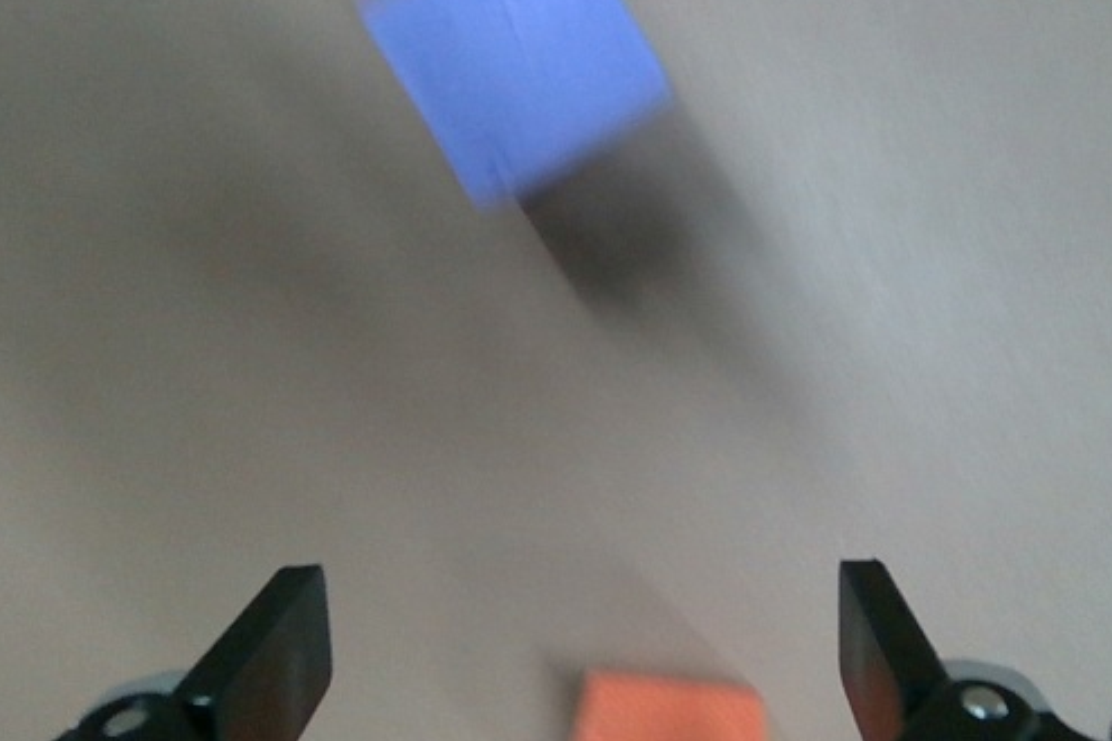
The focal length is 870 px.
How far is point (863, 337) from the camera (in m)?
0.287
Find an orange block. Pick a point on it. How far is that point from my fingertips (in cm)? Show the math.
Where the fingertips would meet: at (586, 575), depth ≈ 16.4 cm
Orange block: at (650, 737), depth ≈ 26.9 cm
Forward = object depth − fingertip depth = 26.9 − 16.4 = 10.5 cm
Right of the fingertips ≈ 1.3 cm
Down from the fingertips ≈ 8.9 cm
Straight-line distance = √(forward² + right² + down²) = √(10.5² + 1.3² + 8.9²) = 13.8 cm
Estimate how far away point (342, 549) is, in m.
0.306
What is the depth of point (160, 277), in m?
0.300
